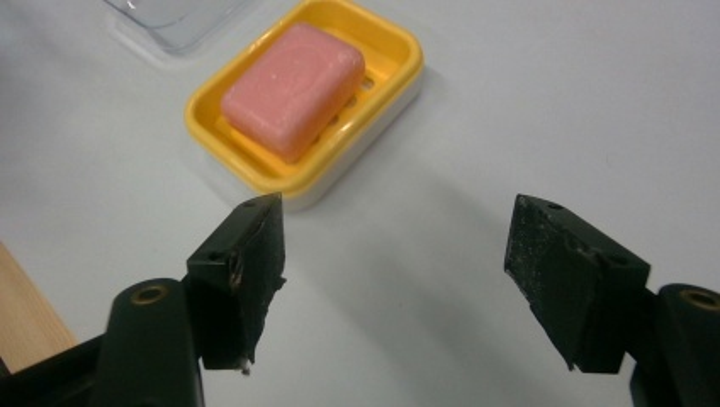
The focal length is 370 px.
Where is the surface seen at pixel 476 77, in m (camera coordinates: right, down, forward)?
(0.078, -0.085, 0.247)

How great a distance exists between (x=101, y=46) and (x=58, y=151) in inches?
3.73

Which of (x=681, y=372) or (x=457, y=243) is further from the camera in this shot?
(x=457, y=243)

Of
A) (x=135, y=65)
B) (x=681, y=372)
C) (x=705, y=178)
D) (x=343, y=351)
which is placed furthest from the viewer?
(x=135, y=65)

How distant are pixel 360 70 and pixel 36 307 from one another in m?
0.229

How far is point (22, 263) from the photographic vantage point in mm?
219

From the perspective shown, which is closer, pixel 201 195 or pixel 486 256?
pixel 486 256

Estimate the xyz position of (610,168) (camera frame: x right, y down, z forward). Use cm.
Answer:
(14.7, -2.0, 21.5)

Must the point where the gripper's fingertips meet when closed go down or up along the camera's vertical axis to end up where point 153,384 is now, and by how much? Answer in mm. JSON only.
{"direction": "down", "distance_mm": 18}

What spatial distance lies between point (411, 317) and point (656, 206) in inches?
5.94

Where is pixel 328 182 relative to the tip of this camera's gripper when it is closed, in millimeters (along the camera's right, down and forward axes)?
(-26, -18, 91)

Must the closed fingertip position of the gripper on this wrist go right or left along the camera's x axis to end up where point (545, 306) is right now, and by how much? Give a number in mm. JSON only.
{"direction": "right", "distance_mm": 33}

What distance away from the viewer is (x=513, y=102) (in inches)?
9.35

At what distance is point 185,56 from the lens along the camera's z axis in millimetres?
275

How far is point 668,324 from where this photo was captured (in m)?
0.060

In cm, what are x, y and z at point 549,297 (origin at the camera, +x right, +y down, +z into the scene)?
(4.2, 2.1, 8.2)

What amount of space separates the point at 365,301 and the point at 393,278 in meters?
0.019

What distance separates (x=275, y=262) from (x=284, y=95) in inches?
5.19

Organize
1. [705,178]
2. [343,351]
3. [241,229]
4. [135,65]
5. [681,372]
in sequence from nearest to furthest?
[681,372]
[241,229]
[343,351]
[705,178]
[135,65]

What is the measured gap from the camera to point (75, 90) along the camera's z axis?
27.0 cm

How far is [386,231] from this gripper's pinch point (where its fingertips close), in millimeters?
98

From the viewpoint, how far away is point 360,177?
0.224m

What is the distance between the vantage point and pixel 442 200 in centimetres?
21.4

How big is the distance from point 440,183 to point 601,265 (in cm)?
15.3

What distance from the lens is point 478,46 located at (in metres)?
0.258

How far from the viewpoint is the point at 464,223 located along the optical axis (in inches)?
8.21

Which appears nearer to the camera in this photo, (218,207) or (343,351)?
(343,351)
